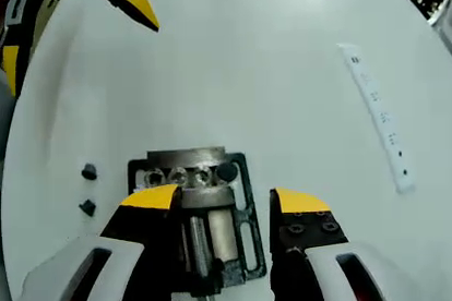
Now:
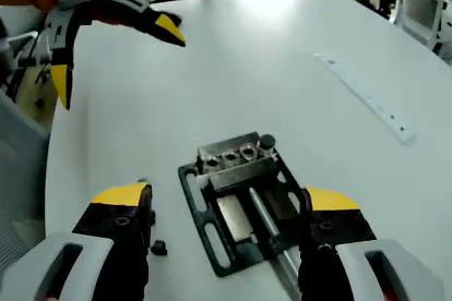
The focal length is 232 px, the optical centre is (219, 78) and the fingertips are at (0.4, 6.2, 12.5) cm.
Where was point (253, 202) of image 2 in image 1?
[192, 233]
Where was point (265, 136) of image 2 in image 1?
[229, 162]
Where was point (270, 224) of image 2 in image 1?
[201, 263]
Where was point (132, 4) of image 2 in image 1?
out of view
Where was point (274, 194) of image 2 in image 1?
[221, 227]
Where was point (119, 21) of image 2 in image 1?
out of view
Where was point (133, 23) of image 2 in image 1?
out of view
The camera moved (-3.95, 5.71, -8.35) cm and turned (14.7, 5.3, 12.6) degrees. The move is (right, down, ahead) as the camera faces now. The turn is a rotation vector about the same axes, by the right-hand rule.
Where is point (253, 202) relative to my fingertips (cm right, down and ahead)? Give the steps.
Same point in image 1: (192, 233)
Lens distortion: too large to triangulate
Estimated depth ≈ 22.1 cm
Right of the camera ≈ 3.7 cm
Down from the camera ≈ 13.2 cm
From the fingertips = (right, down, depth) − fingertips = (3.7, 13.2, 22.1) − (0.4, 6.2, 12.5) = (3.3, 7.0, 9.6) cm
Between the fingers? no
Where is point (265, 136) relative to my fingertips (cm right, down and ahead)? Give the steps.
Same point in image 1: (229, 162)
Lens distortion: small
Without the rotation = (229, 162) rotated by (-14.7, -5.3, -12.6) degrees = (235, 234)
Disparity in y = 234 − 136 = 98 px
Pixels from centre = 234 − 78 = 156 px
Depth = (focal length × move down − pixels from centre × move ahead) ÷ disparity = (232 × 5.71 − 156 × (-8.35)) ÷ 98 = (1324.72 − (-1302.6)) ÷ 98 = 2627.32 ÷ 98 = 26.8 cm
Right of the camera ≈ 5.5 cm
Down from the camera ≈ 6.9 cm
From the fingertips = (right, down, depth) − fingertips = (5.5, 6.9, 26.8) − (0.4, 6.2, 12.5) = (5.1, 0.7, 14.3) cm
Between the fingers? no
